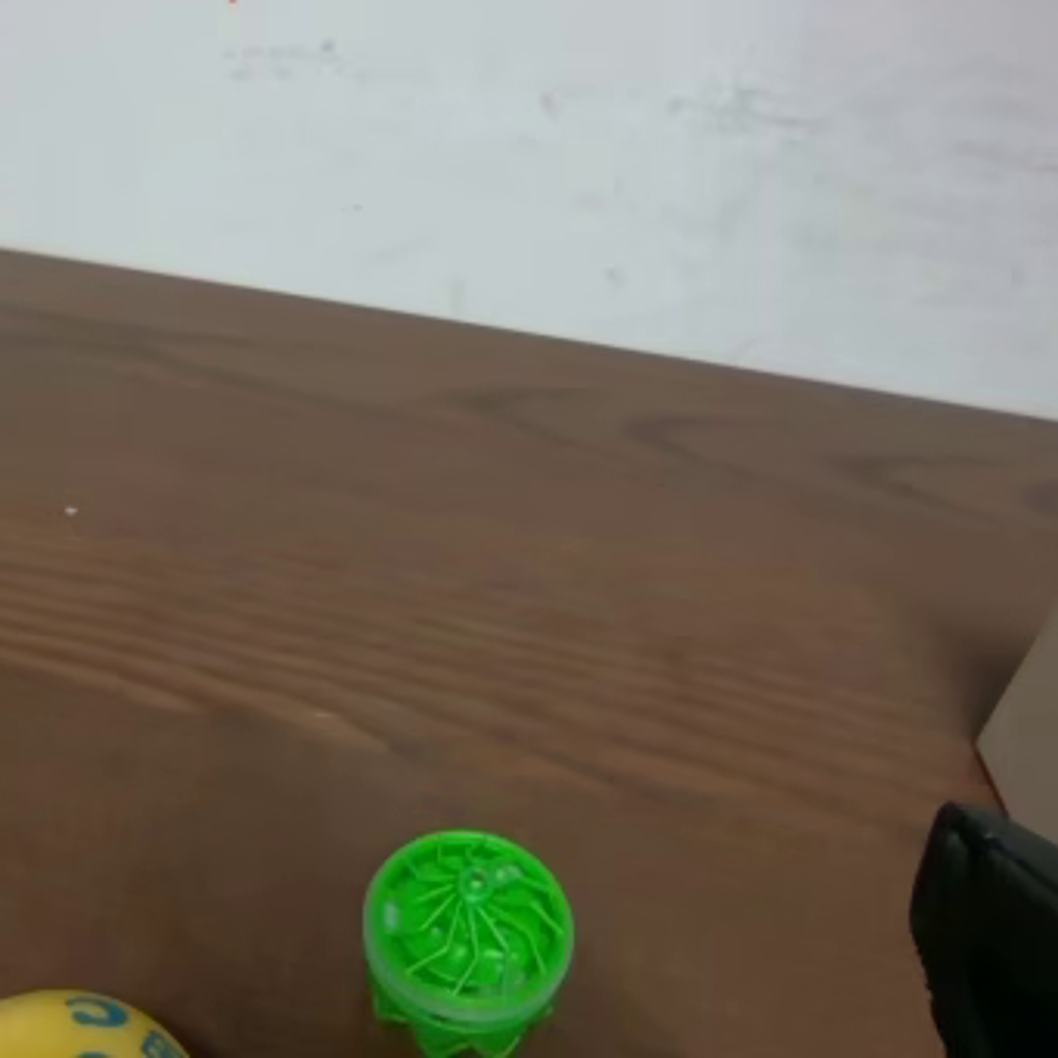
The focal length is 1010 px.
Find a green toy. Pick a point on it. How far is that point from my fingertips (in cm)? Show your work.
Where the fingertips would meet: pixel (414, 858), depth ~ 9.5 cm
Green toy: pixel (470, 935), depth ~ 23.7 cm
Forward = object depth - fingertip depth = 23.7 - 9.5 = 14.2 cm
Right of the fingertips ~ 1.2 cm
Down from the fingertips ~ 6.9 cm
Straight-line distance = sqrt(forward**2 + right**2 + down**2) = sqrt(14.2**2 + 1.2**2 + 6.9**2) = 15.8 cm
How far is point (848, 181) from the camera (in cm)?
53.3
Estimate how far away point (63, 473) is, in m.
0.429
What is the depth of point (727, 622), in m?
0.395
